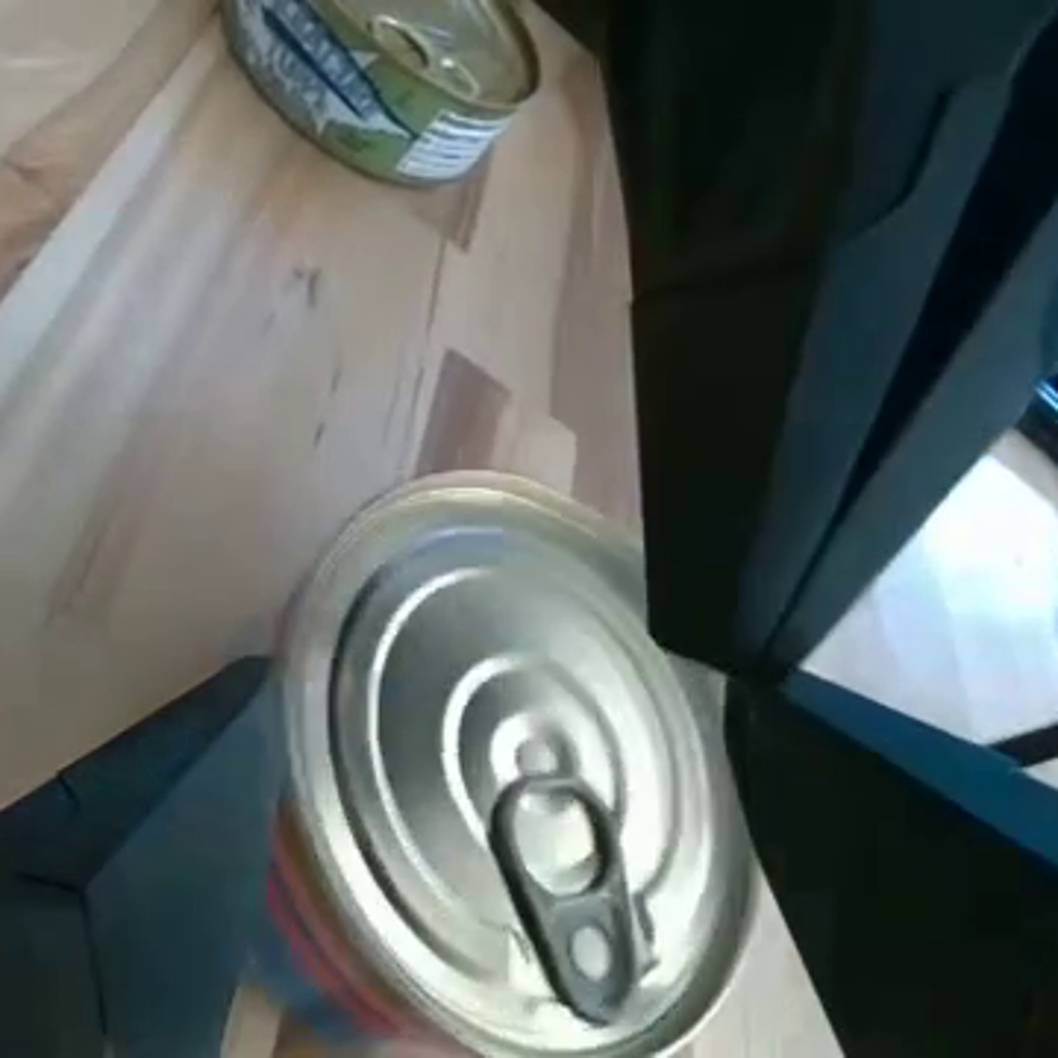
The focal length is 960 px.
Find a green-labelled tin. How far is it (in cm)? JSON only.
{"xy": [398, 77], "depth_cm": 23.6}
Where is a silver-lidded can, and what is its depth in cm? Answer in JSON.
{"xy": [456, 956], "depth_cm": 11.2}
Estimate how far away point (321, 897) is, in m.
0.11
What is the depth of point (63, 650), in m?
0.15
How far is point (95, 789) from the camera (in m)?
0.07
